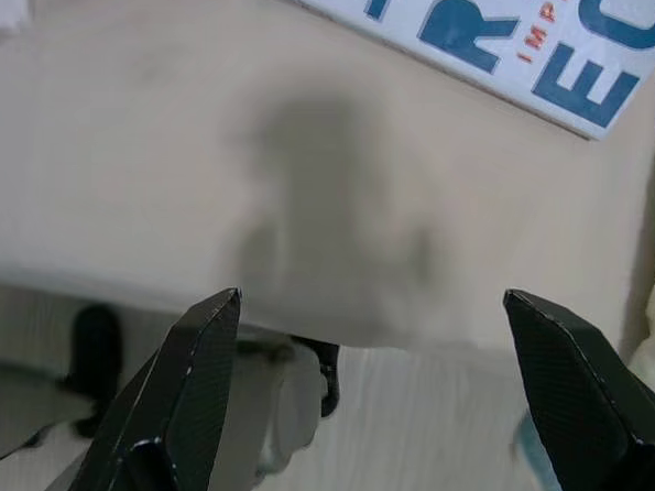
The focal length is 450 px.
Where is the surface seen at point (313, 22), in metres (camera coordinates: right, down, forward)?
(-0.008, -0.122, 0.250)

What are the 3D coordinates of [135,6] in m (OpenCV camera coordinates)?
(-0.104, -0.131, 0.251)

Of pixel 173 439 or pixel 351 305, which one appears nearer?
pixel 173 439

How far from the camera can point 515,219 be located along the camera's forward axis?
263mm

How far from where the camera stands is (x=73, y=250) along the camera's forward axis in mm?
263

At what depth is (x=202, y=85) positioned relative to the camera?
10.03 inches

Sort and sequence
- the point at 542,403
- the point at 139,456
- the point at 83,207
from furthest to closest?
1. the point at 83,207
2. the point at 542,403
3. the point at 139,456

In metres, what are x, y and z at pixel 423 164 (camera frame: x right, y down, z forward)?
(0.055, -0.046, 0.261)

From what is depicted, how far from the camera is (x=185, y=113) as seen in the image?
0.840ft

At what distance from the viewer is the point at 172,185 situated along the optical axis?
0.26m

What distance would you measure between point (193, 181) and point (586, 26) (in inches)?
8.73

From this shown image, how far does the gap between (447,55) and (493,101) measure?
0.124 ft

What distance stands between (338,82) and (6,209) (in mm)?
198

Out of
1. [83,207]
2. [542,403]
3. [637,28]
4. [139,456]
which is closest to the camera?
[139,456]

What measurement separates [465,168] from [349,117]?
0.07 m

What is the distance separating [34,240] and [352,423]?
830 millimetres

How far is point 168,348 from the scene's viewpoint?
8.2 centimetres

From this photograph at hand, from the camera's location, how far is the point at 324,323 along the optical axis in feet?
0.89

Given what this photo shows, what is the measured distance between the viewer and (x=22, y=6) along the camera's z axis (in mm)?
249

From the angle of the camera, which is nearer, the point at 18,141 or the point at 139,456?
the point at 139,456

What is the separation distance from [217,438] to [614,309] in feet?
0.86

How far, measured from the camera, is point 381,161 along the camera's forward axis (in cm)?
26.1

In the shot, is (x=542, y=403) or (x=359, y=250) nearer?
(x=542, y=403)
